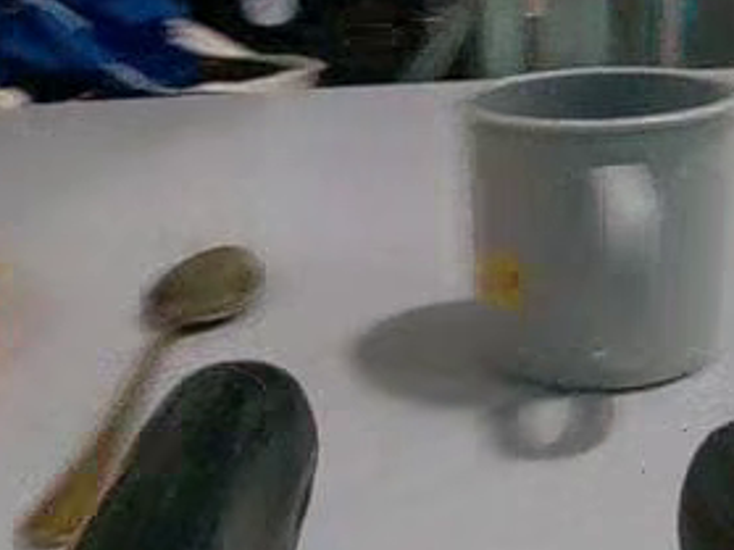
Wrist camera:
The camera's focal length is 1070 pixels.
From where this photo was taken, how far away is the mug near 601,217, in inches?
about 11.1 inches
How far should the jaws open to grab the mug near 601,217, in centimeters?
about 7.2 centimeters
